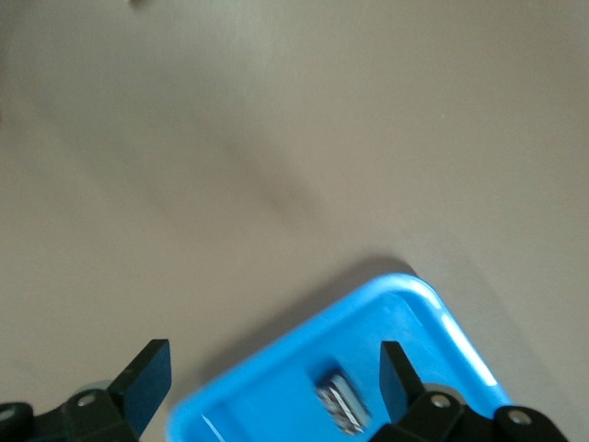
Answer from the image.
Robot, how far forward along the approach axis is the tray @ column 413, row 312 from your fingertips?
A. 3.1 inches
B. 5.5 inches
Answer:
B. 5.5 inches
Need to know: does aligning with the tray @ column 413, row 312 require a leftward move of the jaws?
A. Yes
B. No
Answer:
B. No
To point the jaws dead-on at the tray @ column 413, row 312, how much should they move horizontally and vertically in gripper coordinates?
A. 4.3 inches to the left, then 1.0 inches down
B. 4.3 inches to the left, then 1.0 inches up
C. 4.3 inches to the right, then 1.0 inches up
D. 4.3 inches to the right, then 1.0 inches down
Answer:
D. 4.3 inches to the right, then 1.0 inches down
